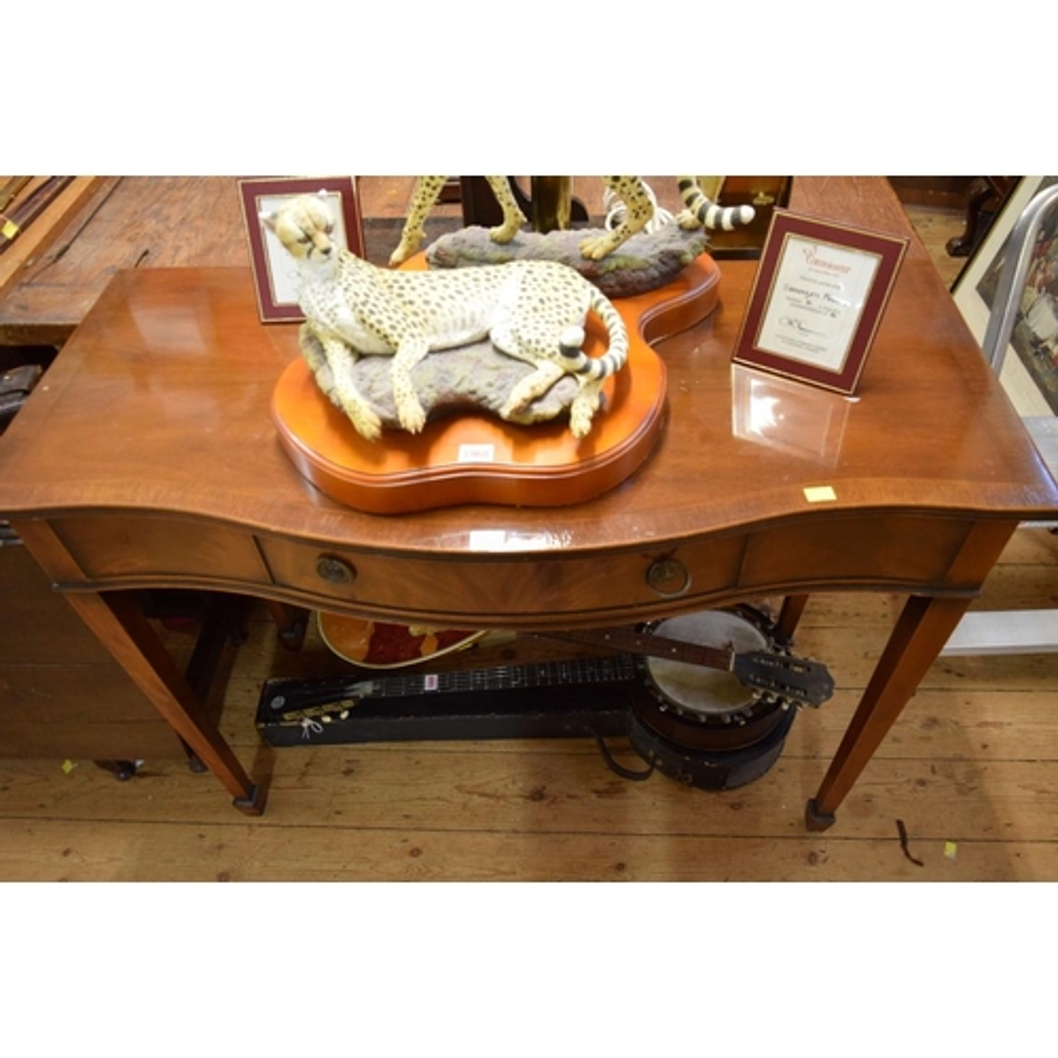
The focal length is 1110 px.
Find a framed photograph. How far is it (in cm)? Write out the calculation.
Pixel: (817, 301)
Opposite edges: (783, 375), (851, 229)
Size in pixels = √((851 - 783)² + (375 - 229)²) = 161 px
Actual size ≈ 20.7 cm
Distance = focal length · actual size / size in pixels = 1110 · 20.7 / 161 = 142.7 cm
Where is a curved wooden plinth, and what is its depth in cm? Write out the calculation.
Pixel: (489, 439)
Opposite edges: (312, 481), (714, 307)
Size in pixels = √((714 - 312)² + (481 - 307)²) = 438 px
Actual size ≈ 53.2 cm
Distance = focal length · actual size / size in pixels = 1110 · 53.2 / 438 = 134.8 cm
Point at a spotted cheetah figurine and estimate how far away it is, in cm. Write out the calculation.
Pixel: (441, 320)
Opposite edges: (301, 290), (627, 354)
Size in pixels = √((627 - 301)² + (354 - 290)²) = 332 px
Actual size ≈ 40.9 cm
Distance = focal length · actual size / size in pixels = 1110 · 40.9 / 332 = 136.7 cm
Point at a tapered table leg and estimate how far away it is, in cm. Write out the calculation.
Pixel: (885, 697)
Opposite edges: (809, 828), (942, 599)
Size in pixels = √((942 - 809)² + (828 - 599)²) = 265 px
Actual size ≈ 39.2 cm
Distance = focal length · actual size / size in pixels = 1110 · 39.2 / 265 = 164.2 cm
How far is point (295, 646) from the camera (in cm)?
234.2
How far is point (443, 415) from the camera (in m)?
1.38
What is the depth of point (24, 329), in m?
1.79
